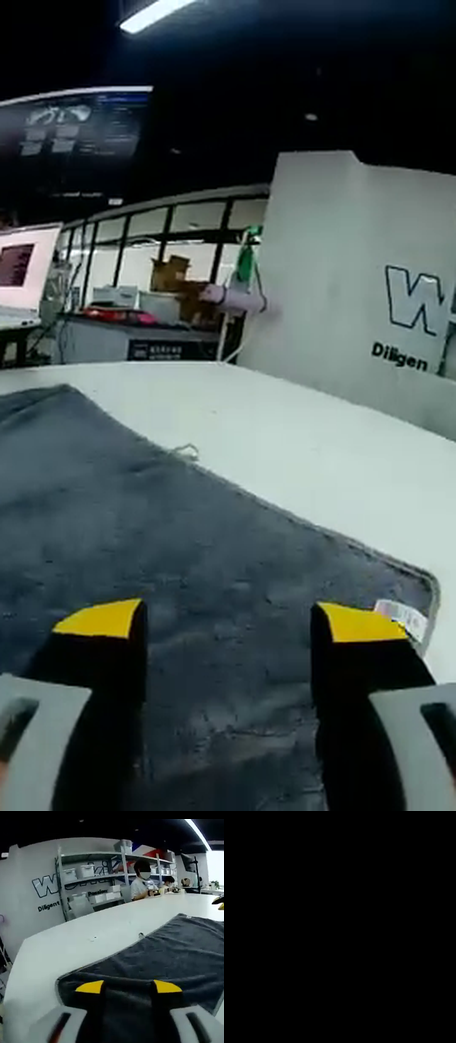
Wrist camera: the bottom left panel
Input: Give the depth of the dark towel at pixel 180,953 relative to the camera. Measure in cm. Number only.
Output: 28.1
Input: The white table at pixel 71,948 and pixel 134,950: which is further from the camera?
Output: white table at pixel 71,948
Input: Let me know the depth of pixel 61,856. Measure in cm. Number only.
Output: 162.7
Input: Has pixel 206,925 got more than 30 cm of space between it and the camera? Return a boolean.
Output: True
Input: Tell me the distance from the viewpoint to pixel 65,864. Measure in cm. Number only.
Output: 218.6
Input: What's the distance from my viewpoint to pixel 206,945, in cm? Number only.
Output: 27.3
